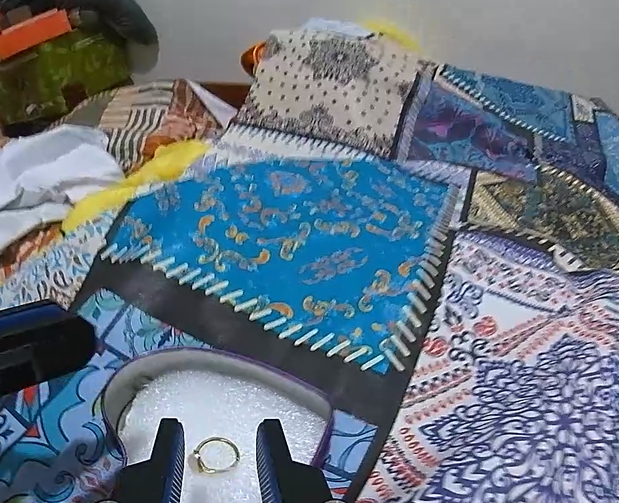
Prompt: So how far away from us is pixel (290, 66) in this picture? Tell me briefly.
Response: Approximately 563 millimetres.

Prompt: Is pixel (301, 45) out past 240 millimetres from the camera?
Response: yes

Prompt: Estimate how far from the lens pixel (465, 129) is. Tell me briefly.
Response: 565 millimetres from the camera.

